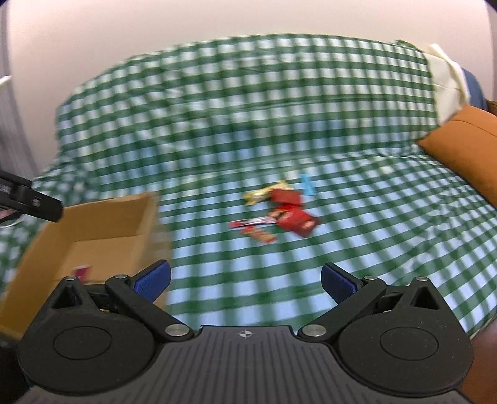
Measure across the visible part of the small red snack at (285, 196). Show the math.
Real size ~ 7.7 cm
Edges: (270, 195), (300, 198)
Size in pixels = sqrt((300 - 270)**2 + (198 - 195)**2) = 30 px
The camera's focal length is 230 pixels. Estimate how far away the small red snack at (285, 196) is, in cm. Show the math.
Distance from the camera = focal length * real size / size in pixels = 230 * 7.7 / 30 = 59.0 cm
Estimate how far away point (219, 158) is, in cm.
70.8
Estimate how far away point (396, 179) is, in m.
0.59
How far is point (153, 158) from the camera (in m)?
0.69
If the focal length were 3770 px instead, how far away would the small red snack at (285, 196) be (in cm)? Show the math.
Distance from the camera = focal length * real size / size in pixels = 3770 * 7.7 / 30 = 967.6 cm
